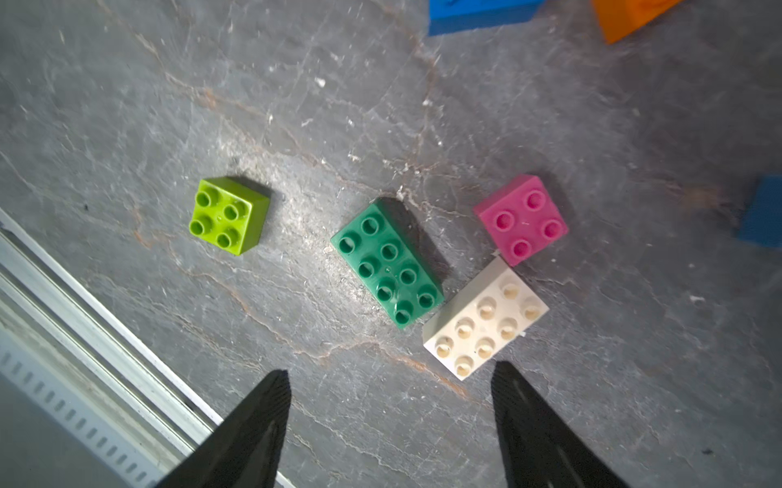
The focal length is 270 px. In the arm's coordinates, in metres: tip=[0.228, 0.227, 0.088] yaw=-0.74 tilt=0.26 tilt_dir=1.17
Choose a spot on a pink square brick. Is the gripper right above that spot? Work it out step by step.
Pink square brick: at (521, 220)
Where the gripper would land: (395, 308)
Gap right in the image ≈ 0.062 m
Gap up in the image ≈ 0.048 m
Image right, in the arm's axes = (cos(yaw), sin(yaw)) = (cos(-0.74), sin(-0.74)) = (0.738, -0.674)
Image up, in the arm's axes = (-sin(yaw), cos(yaw)) = (0.674, 0.738)
Move = gap right × image right + gap up × image up = 0.062 × (0.738, -0.674) + 0.048 × (0.674, 0.738) = (0.078, -0.006) m
New position = tip + move = (0.228, 0.227) + (0.078, -0.006) = (0.306, 0.221) m
Distance to move = √(0.078² + (-0.006)²) = 0.078 m
Lined up (within 0.02 m)? 0.078 ≥ 0.02, so no
